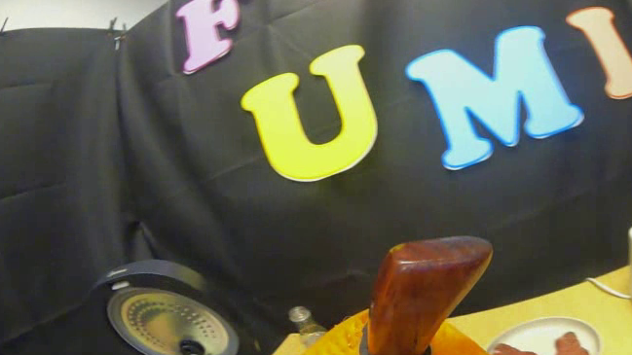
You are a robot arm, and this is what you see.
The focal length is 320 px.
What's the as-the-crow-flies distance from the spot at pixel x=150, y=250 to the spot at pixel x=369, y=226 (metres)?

0.728 metres

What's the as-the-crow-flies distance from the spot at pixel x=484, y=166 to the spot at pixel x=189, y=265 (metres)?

0.897 metres

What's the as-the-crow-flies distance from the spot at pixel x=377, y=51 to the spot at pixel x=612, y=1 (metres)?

0.770 metres

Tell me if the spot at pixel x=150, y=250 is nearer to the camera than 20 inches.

No

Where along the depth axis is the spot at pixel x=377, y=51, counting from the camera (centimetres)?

70.9 centimetres

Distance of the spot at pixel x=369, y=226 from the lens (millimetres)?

733 millimetres

